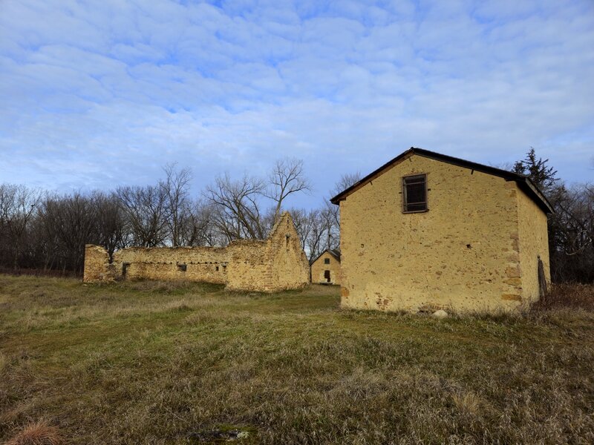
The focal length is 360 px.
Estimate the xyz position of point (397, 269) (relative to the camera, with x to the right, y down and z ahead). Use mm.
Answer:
(3235, 1516, 11648)

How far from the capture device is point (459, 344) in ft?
24.0

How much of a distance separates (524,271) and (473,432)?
8.41m

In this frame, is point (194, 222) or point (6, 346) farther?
point (194, 222)

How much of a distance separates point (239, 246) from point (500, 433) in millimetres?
19143

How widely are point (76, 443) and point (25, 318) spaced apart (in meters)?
10.3

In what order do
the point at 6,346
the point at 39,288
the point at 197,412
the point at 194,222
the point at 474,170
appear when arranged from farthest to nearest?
the point at 194,222
the point at 39,288
the point at 474,170
the point at 6,346
the point at 197,412

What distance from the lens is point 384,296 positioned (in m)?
11.8

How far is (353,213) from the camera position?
12.8 meters

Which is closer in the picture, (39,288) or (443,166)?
(443,166)

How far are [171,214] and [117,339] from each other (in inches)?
1407

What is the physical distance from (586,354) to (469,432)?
416 centimetres

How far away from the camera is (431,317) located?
10.4 metres

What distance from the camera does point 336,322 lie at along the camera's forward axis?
396 inches

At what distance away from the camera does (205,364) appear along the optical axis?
648 centimetres

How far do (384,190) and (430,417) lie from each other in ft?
30.0

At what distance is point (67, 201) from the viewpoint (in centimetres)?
4225

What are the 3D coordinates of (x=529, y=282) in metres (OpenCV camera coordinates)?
(7.10, 1.83, 11.09)

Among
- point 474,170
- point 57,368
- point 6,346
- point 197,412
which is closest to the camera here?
point 197,412

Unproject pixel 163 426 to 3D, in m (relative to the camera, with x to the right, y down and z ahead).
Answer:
(-1.48, 2.26, 4.02)

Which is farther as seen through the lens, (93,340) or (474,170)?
(474,170)

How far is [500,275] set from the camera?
1007 cm

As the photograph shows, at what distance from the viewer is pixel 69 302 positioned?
16.3m
